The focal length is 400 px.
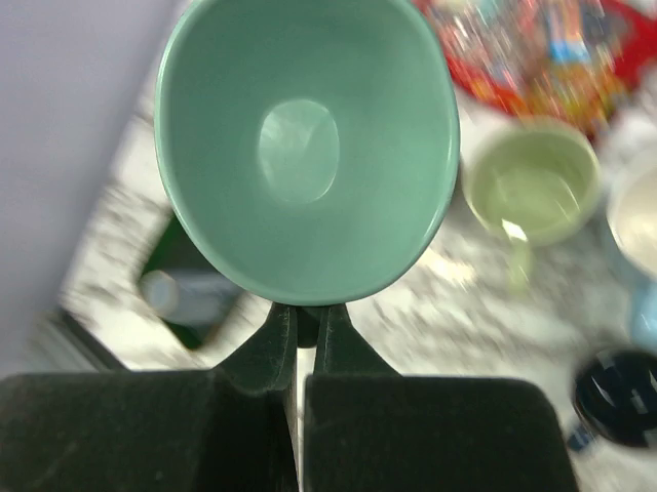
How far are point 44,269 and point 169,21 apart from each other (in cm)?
47.4

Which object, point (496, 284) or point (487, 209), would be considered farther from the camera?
point (496, 284)

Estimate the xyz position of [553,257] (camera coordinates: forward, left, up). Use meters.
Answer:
(0.344, -0.192, -0.008)

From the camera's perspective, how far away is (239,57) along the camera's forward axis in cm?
12.6

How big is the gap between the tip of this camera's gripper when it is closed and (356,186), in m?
0.045

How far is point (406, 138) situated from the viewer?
13.6 cm

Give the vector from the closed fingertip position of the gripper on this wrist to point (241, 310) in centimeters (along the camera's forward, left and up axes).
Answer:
(34.6, 10.4, -5.6)

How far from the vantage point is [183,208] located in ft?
0.376

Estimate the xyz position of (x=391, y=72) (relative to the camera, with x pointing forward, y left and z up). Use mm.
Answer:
(131, -20, 57)

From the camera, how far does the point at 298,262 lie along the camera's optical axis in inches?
5.21

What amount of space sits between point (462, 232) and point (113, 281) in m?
0.530

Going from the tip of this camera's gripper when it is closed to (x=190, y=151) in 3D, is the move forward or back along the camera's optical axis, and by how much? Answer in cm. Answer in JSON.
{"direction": "back", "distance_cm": 2.7}

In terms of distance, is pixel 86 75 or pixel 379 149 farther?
pixel 86 75

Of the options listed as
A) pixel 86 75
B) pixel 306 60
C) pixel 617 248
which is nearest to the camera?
pixel 306 60

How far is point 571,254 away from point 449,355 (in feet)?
0.449

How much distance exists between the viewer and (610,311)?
31.9 cm

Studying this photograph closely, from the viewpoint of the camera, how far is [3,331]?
663 millimetres

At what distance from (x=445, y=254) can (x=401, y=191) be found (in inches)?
10.62

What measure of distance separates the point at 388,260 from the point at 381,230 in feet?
0.047

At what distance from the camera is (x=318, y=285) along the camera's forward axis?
0.124m

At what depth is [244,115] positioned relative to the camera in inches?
5.56

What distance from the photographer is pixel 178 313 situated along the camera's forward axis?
0.440m

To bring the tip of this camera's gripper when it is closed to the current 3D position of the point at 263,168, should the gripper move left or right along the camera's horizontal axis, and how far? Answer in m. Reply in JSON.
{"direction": "left", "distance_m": 0.019}

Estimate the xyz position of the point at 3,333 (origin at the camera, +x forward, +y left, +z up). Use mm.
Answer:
(664, 546, -143)

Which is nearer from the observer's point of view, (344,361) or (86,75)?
(344,361)

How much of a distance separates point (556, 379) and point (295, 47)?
328mm

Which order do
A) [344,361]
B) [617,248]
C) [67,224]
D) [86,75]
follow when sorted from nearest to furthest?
1. [344,361]
2. [617,248]
3. [86,75]
4. [67,224]
